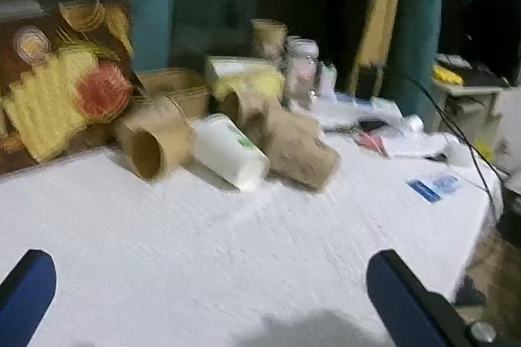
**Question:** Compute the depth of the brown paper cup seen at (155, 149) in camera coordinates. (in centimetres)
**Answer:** Roughly 48.7 cm.

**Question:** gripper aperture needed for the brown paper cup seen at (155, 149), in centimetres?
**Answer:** Roughly 6.2 cm.

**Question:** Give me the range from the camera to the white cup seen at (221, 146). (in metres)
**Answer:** Roughly 0.458 m.

